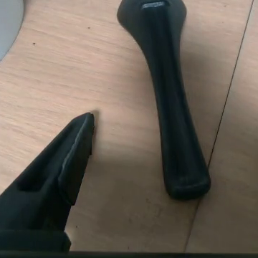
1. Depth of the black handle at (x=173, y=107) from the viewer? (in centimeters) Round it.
12 centimeters
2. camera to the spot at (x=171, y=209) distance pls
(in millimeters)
118 millimeters
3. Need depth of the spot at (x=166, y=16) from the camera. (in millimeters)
138 millimeters
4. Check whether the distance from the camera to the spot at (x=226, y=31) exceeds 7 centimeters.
yes
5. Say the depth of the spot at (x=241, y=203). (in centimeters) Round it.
11 centimeters
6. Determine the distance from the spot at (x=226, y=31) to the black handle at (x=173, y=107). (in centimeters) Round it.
7 centimeters
